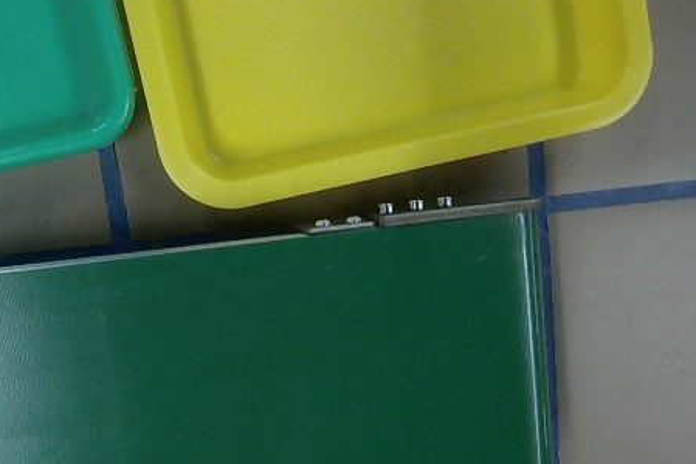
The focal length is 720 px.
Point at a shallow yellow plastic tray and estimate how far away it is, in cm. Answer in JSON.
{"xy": [330, 39], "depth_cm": 38.9}
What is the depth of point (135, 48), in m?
0.356
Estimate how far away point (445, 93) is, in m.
0.398
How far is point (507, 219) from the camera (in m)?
0.340
